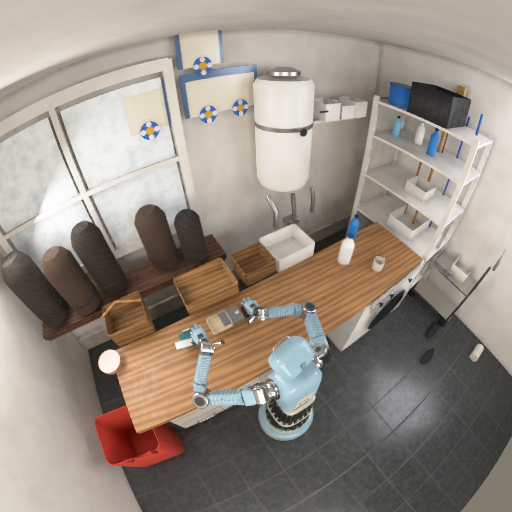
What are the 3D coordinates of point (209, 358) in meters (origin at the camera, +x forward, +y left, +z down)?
(1.210, 0.228, 0.503)

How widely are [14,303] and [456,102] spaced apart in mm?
3792

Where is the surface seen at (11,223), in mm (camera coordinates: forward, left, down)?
(1339, 1809, -240)

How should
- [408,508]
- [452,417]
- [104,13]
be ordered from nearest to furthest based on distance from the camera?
[104,13] → [408,508] → [452,417]

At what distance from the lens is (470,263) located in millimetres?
2270

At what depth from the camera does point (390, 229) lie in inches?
100.99

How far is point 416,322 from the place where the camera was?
2.658m

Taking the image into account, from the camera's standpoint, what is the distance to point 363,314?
1.986 meters

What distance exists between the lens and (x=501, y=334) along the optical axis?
203.3 centimetres

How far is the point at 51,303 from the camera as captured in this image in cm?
153.1

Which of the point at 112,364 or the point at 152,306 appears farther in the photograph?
the point at 152,306

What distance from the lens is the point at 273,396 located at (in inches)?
45.11

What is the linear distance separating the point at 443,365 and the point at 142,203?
134.99 inches

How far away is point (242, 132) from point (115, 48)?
1.250 m

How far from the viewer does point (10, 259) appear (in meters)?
1.227

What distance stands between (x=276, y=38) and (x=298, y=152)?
1.009 m

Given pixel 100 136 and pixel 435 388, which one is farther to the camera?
pixel 435 388

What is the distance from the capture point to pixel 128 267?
7.573ft

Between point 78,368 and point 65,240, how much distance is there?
1355 mm

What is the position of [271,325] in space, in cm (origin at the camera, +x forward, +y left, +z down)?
(179.8, -10.9, 48.7)

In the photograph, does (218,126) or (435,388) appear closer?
(218,126)

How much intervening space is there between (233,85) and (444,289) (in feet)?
10.655

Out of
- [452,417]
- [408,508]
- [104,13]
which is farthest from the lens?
[452,417]
